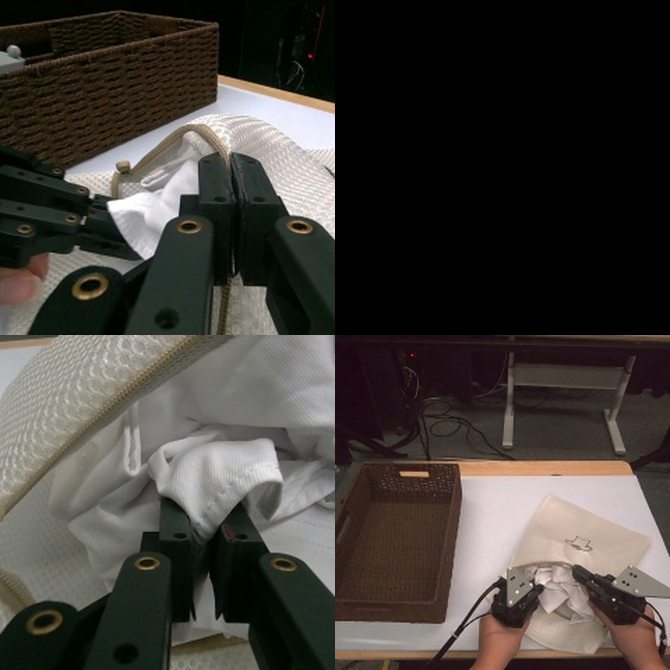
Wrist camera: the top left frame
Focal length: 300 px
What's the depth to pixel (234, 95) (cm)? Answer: 51.2 cm
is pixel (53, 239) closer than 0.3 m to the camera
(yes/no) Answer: yes
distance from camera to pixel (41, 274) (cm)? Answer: 17.8 cm
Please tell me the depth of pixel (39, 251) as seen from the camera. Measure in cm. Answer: 15.6 cm
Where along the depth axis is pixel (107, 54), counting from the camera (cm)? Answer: 34.2 cm
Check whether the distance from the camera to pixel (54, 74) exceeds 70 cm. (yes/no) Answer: no
